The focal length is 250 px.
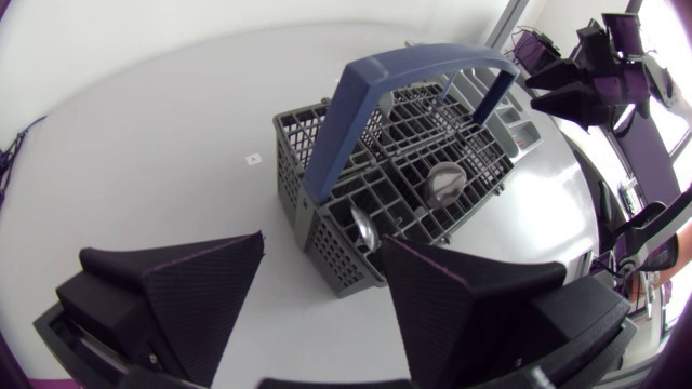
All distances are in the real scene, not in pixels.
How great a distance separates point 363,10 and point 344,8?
7.6 cm

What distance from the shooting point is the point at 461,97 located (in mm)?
422

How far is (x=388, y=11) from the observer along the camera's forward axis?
66.8cm

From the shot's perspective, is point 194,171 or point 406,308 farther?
point 194,171

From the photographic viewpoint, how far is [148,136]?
0.285 metres

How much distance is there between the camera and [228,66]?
40.4cm

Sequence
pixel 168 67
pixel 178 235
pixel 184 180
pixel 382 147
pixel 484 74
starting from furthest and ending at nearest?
pixel 484 74
pixel 168 67
pixel 184 180
pixel 178 235
pixel 382 147

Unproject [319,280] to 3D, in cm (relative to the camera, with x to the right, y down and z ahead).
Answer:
(-1.7, 10.8, 23.7)

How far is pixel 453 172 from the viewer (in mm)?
157

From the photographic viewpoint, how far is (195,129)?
31.0 centimetres

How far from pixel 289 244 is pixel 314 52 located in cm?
41.1

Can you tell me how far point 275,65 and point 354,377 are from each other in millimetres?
501

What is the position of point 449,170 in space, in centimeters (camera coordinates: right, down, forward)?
(7.9, -0.4, 15.9)

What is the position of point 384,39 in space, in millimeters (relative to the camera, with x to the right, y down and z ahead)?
(137, -386, 605)

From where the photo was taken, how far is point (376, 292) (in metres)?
0.241

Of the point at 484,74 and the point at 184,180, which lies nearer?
the point at 184,180

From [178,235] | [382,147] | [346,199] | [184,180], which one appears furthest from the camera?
[184,180]

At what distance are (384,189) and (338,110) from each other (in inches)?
3.30

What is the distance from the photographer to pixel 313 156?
13.1 cm

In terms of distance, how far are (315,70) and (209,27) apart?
289 mm

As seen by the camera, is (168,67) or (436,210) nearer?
(436,210)

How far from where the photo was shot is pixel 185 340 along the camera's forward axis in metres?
0.047

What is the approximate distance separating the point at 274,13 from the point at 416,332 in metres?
0.655
